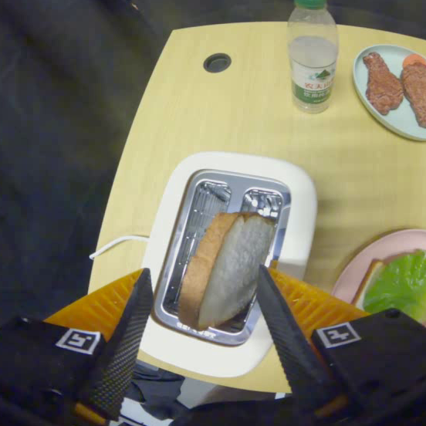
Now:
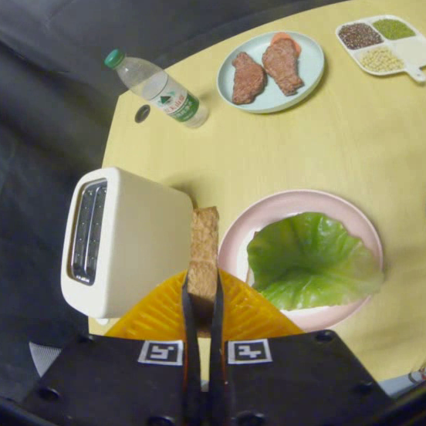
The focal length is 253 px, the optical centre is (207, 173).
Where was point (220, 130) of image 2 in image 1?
[339, 128]
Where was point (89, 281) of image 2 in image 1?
[226, 341]
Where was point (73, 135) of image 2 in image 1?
[96, 57]
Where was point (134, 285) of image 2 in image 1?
hidden
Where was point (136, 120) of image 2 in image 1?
[206, 68]
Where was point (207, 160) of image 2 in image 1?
[324, 160]
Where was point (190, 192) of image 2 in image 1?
hidden
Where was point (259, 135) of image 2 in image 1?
[388, 154]
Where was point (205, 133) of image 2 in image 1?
[320, 124]
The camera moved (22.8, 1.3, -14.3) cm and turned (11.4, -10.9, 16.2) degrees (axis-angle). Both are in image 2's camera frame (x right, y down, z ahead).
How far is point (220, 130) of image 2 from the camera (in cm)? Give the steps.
Match in image 1: (339, 128)
Lens distortion: too large to triangulate
Estimated depth ≈ 46.3 cm
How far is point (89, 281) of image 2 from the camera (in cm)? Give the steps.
Match in image 1: (226, 341)
Lens distortion: too large to triangulate
Estimated depth ≈ 25.6 cm
